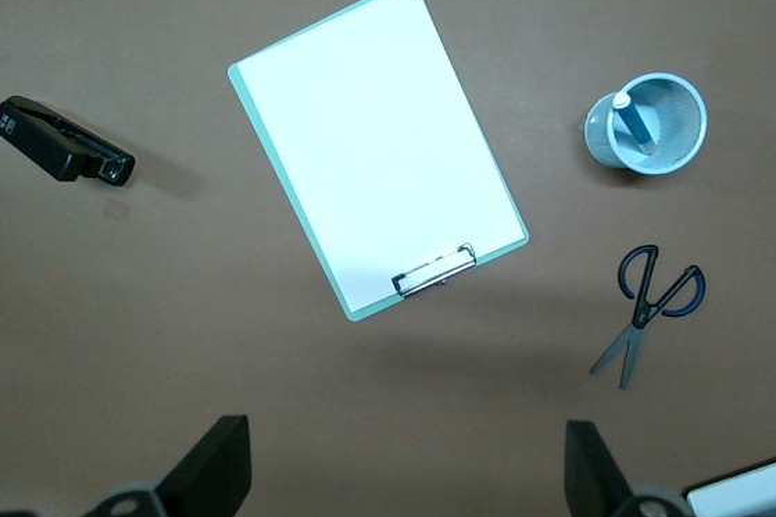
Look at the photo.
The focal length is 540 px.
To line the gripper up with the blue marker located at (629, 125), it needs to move 19 cm right.
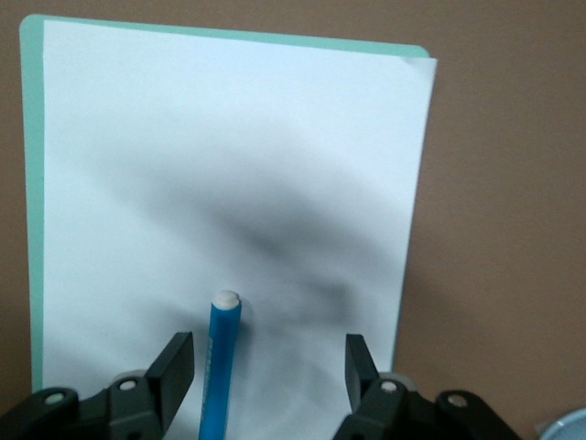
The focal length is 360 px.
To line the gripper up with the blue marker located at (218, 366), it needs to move 3 cm left.
